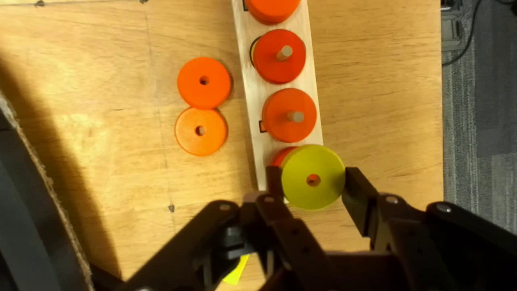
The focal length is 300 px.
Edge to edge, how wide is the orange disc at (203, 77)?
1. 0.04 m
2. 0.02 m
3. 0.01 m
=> 1
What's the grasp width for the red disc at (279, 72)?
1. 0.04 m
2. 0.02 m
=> 1
